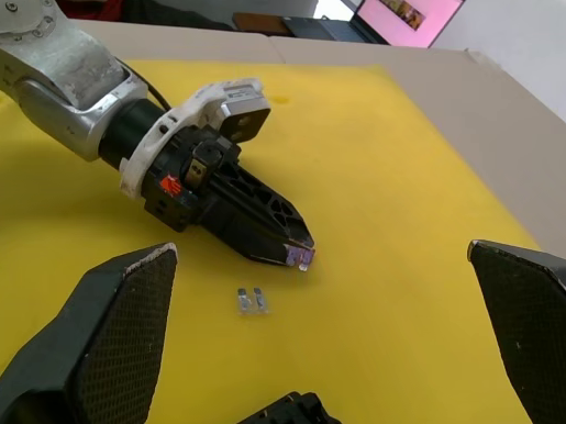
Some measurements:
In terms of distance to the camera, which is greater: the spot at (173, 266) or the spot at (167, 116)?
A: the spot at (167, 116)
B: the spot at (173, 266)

A

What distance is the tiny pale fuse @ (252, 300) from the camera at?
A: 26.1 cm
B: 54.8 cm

A

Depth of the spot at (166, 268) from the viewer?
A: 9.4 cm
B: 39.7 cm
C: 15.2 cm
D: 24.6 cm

A

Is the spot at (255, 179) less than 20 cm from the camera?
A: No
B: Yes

A

